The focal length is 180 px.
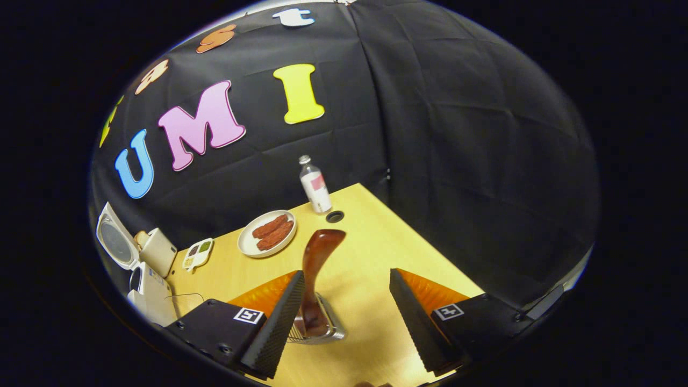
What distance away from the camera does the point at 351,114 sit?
0.714 meters

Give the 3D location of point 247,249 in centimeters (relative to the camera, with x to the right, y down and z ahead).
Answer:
(-28.8, 17.4, 43.3)

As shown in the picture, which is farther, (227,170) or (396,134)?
(396,134)

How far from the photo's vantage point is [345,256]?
1.175ft

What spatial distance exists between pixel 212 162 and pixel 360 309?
72.4cm

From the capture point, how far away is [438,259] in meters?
0.283

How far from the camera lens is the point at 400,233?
37.6cm

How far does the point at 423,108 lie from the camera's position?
572 millimetres

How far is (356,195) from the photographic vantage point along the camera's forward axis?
23.05 inches

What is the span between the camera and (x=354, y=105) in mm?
701

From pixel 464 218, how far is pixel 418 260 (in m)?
0.508

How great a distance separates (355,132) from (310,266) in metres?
0.741

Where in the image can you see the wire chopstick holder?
(317, 330)

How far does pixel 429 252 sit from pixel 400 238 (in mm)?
78

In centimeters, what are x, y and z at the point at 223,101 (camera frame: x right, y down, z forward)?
(-46.9, -42.0, 44.2)

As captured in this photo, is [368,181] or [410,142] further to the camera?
[368,181]

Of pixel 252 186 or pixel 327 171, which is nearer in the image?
pixel 252 186

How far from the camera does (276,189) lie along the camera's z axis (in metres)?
0.693
